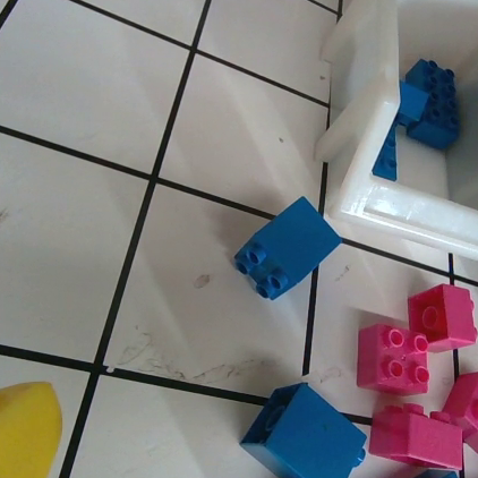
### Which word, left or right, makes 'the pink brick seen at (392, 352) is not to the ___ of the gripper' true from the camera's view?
left

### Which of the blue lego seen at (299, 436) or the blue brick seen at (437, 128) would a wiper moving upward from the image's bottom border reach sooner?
the blue lego

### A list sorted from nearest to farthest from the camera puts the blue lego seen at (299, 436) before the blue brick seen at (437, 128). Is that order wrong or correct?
correct

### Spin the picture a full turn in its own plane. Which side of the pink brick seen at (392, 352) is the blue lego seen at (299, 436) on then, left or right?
left

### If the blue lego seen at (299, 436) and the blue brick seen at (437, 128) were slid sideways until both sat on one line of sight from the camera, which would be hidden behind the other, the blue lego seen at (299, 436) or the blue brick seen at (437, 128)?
the blue brick

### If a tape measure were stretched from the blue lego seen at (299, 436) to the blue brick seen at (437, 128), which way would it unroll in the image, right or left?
right

